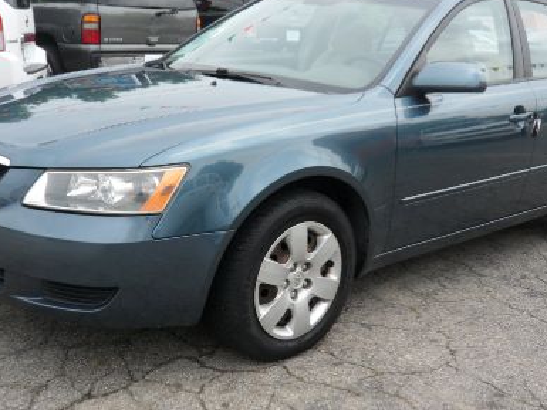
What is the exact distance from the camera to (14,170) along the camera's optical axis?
273 centimetres

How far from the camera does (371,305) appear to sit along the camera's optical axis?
3.77 m

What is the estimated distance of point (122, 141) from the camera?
274 cm

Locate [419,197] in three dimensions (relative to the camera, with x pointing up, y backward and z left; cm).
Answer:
(3, -355, -65)

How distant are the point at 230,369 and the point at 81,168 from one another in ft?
3.20

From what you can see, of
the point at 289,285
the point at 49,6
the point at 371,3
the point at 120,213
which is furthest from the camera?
the point at 49,6

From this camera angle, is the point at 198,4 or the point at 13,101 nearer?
the point at 13,101

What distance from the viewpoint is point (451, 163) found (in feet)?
11.9

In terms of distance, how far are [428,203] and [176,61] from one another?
152 centimetres

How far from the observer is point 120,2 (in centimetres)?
866

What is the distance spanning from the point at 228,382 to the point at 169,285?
1.58ft

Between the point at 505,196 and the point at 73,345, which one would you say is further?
the point at 505,196

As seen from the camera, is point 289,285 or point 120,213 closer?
point 120,213

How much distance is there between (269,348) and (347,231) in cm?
57

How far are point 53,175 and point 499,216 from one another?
2.40 meters

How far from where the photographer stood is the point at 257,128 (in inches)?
116

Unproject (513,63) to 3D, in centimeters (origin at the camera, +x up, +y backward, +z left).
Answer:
(74, -411, -125)

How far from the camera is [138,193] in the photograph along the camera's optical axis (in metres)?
2.63

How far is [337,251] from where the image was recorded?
10.6ft

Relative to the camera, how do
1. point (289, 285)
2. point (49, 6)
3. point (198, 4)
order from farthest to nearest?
point (198, 4) → point (49, 6) → point (289, 285)

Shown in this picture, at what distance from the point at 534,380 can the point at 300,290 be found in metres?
0.98

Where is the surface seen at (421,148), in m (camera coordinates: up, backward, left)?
(0.25, -3.47, -0.65)

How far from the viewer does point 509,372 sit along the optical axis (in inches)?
125
